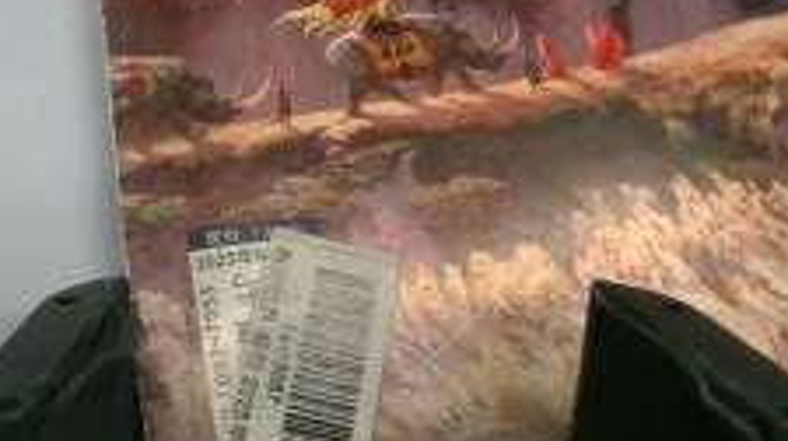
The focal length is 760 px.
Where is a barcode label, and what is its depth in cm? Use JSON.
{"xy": [313, 379], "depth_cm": 9.8}
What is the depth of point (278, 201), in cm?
11.0
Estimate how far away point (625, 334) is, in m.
0.084
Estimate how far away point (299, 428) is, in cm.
9.5
